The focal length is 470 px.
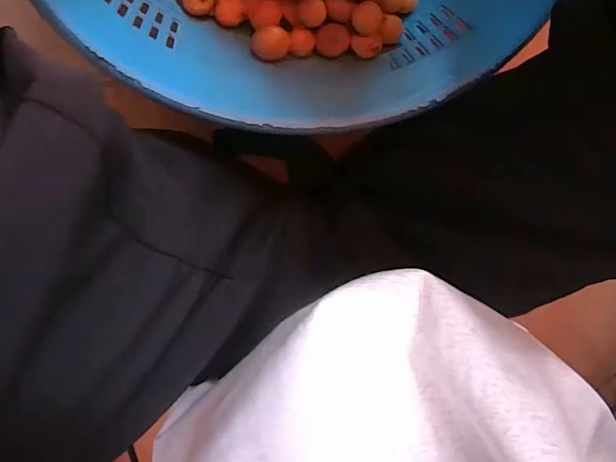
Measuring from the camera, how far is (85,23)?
0.205 metres

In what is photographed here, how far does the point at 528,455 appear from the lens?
138 mm

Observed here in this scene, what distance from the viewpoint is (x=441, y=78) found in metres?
0.282

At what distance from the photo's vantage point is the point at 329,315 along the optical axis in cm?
19.3

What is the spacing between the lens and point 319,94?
28.6cm

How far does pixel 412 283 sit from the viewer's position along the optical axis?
8.49 inches

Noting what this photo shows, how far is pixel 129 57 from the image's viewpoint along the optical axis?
0.224m

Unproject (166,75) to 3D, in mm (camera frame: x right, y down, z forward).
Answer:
(-78, -84, 238)

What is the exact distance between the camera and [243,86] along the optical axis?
0.893ft

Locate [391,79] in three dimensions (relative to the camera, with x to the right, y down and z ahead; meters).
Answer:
(0.056, -0.098, 0.289)

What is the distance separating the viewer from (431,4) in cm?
30.4
